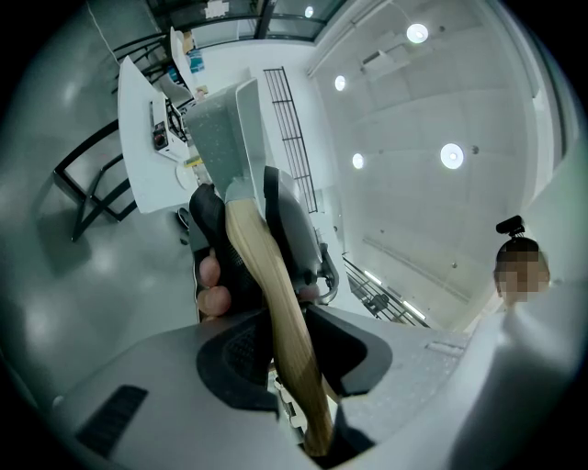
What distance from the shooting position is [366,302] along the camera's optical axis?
11.726 ft

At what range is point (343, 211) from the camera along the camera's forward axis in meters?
6.32

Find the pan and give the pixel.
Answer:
(225, 139)

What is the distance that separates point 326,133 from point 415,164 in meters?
3.62

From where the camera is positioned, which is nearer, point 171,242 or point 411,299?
point 171,242

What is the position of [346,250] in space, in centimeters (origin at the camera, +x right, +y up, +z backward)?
(291.7, -78.9, -724.0)

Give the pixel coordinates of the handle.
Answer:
(277, 322)

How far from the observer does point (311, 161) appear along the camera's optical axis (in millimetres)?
5252

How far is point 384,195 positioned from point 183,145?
20.361ft

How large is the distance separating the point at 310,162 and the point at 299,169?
0.54 m

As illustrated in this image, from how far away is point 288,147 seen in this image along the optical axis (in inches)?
186.29

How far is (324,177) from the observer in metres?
5.70

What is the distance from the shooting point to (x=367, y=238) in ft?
21.45

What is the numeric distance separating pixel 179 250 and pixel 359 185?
6890mm

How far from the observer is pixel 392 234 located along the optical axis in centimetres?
510.3

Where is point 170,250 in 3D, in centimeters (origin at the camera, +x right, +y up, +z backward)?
(-160.7, -19.0, -146.8)

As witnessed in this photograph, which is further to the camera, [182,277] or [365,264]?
[365,264]

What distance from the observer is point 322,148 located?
5148 mm

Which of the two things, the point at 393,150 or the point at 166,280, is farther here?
the point at 393,150
